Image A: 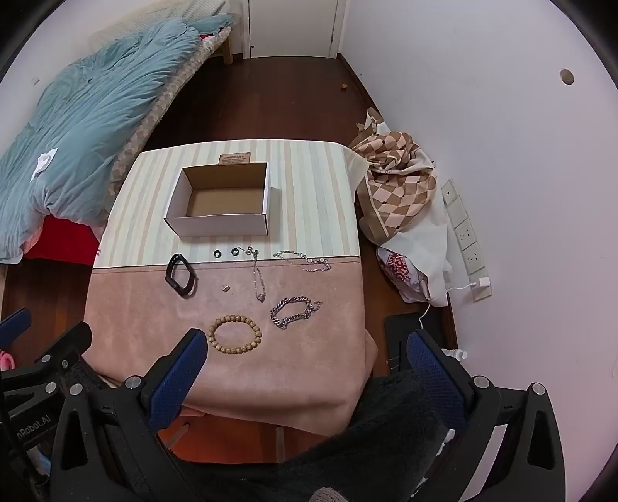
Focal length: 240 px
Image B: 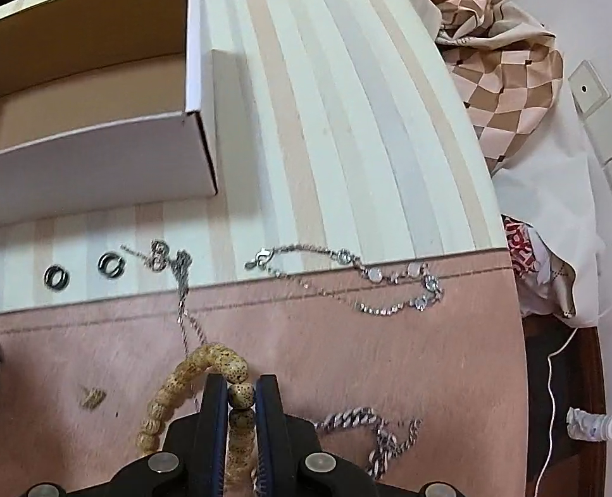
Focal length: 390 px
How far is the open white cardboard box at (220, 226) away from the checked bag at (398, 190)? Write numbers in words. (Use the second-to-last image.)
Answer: Sixty-seven centimetres
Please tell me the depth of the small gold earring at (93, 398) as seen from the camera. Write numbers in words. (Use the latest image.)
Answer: Sixteen centimetres
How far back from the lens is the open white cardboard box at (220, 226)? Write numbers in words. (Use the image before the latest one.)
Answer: Thirty-nine centimetres
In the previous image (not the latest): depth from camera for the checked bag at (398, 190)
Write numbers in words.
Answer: Eighty-one centimetres
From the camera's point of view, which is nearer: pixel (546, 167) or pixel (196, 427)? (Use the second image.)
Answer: Pixel (196, 427)
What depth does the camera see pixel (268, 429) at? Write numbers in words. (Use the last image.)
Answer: Eight centimetres
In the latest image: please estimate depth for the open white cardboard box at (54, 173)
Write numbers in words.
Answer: Fifteen centimetres
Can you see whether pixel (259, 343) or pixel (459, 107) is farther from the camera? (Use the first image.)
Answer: Pixel (459, 107)
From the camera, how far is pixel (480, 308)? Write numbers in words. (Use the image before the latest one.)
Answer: Sixty-two centimetres
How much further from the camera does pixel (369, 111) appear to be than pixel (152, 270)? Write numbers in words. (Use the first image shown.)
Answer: Fifty-seven centimetres
